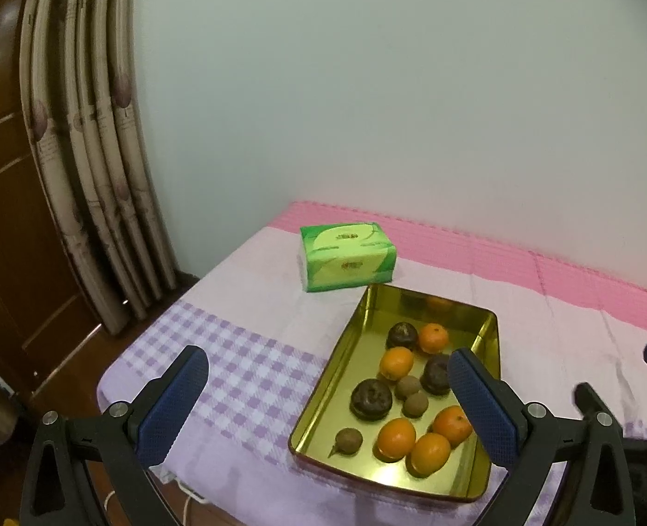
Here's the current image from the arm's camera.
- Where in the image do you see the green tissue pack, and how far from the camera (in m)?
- column 348, row 262, 0.401 m
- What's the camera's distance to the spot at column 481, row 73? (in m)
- about 0.377 m
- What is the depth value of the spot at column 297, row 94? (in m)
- about 0.538 m
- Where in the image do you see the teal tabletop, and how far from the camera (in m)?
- I can't spot any teal tabletop.
